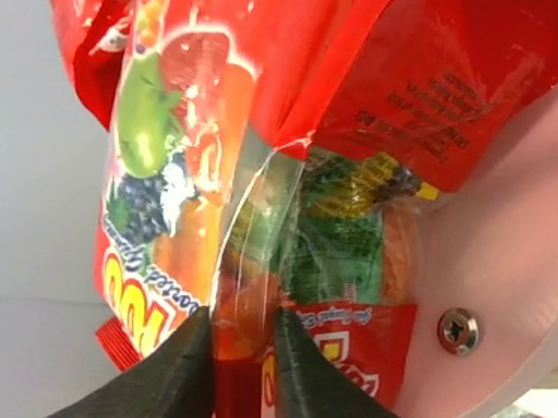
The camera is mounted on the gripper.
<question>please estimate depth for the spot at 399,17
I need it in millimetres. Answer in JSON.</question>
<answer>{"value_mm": 133}</answer>
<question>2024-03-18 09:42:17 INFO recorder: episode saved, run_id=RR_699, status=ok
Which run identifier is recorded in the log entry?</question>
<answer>RR_699</answer>
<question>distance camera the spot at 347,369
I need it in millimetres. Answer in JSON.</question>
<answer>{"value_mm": 151}</answer>
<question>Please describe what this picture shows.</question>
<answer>The picture shows a close-up of crumpled, shiny red plastic packaging printed with colourful fruit, with dark gripper tips at the bottom edge and a pale surface bearing a screw on the right.</answer>
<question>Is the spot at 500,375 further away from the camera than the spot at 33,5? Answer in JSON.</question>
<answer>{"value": false}</answer>
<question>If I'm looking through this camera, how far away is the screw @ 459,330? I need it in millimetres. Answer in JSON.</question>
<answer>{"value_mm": 156}</answer>
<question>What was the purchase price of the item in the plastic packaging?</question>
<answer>The photo cannot tell us that.</answer>
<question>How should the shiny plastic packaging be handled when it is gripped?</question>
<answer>Gently, to avoid tearing it.</answer>
